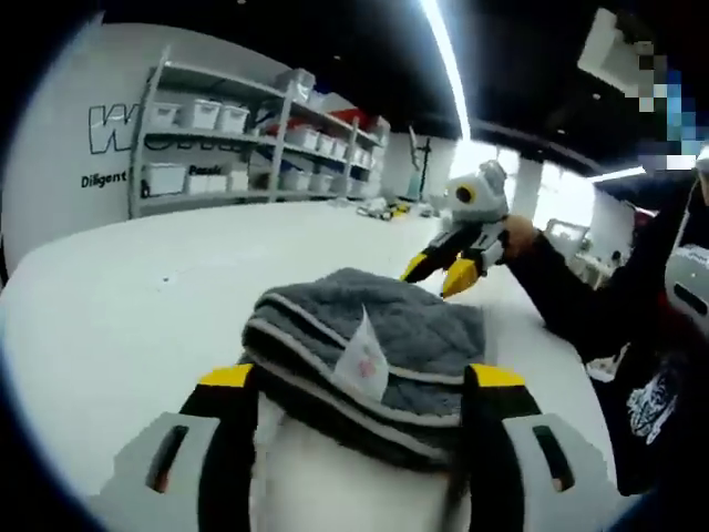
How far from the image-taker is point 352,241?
63.2cm

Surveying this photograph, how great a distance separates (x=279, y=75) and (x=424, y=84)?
2.314 m

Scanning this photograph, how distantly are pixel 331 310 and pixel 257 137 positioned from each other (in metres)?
2.424

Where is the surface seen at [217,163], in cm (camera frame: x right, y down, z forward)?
(-164.4, -119.6, 220.7)

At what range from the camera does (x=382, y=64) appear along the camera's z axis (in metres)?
2.469

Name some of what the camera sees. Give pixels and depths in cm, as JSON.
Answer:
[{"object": "grey towel", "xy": [371, 338], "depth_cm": 12.8}]

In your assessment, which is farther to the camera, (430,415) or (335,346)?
(335,346)

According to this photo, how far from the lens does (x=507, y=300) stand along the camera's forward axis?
1.290ft

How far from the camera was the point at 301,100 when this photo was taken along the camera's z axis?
7.459 feet

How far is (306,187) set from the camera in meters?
3.072

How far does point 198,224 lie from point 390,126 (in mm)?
5947

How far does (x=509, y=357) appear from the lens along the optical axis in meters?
0.225

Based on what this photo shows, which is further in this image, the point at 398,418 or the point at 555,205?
the point at 555,205

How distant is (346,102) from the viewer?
3926 millimetres

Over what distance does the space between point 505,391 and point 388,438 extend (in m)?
0.062

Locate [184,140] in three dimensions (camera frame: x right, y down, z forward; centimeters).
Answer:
(-180.8, -130.6, 168.1)

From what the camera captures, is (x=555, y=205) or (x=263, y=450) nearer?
(x=263, y=450)

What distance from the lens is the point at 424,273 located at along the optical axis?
0.294m
